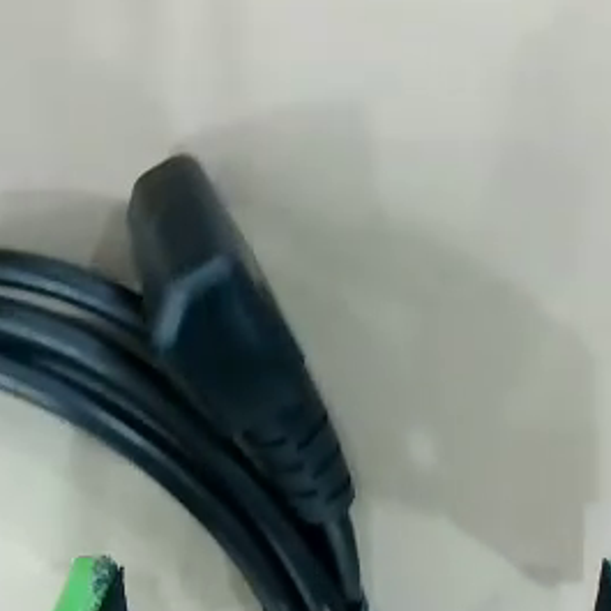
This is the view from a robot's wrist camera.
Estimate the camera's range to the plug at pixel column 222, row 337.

About 10.8 centimetres.

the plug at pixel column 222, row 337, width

About 1.7 centimetres.

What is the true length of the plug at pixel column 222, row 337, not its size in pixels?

About 6.1 centimetres.

